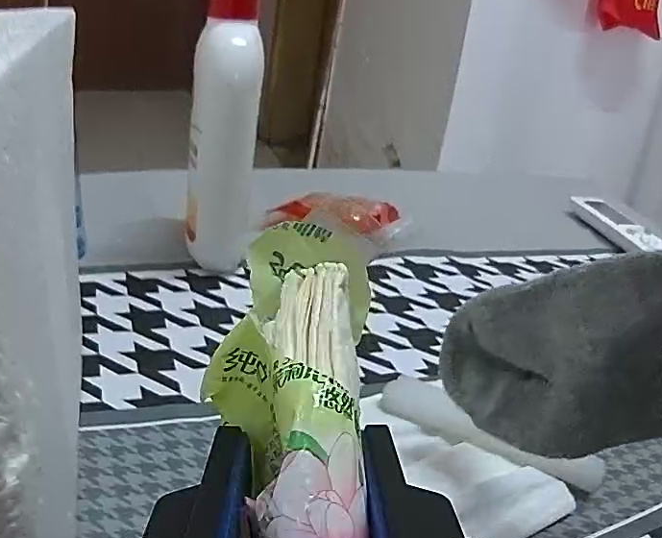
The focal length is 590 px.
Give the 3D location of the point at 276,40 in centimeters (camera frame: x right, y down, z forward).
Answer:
(-25.3, -109.6, 268.6)

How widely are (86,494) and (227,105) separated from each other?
0.674 feet

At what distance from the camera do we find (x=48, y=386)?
152 mm

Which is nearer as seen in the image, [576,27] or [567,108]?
[576,27]

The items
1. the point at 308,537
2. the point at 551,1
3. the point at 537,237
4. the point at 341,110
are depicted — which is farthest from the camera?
the point at 341,110

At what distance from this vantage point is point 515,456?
23.9 centimetres

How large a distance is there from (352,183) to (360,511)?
0.435 metres

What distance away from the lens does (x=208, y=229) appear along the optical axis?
33.5cm

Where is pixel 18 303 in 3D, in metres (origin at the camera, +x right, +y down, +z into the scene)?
(-0.067, 0.007, 0.114)

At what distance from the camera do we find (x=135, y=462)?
0.713ft

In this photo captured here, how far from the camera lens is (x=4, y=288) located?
101 millimetres

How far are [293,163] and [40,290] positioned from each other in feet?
8.381

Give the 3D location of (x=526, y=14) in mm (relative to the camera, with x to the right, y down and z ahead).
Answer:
(489, -631, 1320)

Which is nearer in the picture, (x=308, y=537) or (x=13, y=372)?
(x=308, y=537)

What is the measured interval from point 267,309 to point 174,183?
0.364 metres

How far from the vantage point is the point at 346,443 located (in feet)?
0.314

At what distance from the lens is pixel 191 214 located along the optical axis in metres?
0.338

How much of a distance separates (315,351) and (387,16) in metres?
1.745

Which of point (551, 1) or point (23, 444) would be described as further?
point (551, 1)

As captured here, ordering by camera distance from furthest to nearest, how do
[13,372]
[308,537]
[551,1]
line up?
1. [551,1]
2. [13,372]
3. [308,537]

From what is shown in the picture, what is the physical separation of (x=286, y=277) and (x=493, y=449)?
0.167 metres

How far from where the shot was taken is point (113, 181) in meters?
0.445

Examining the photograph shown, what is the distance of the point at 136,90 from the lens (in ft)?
11.730
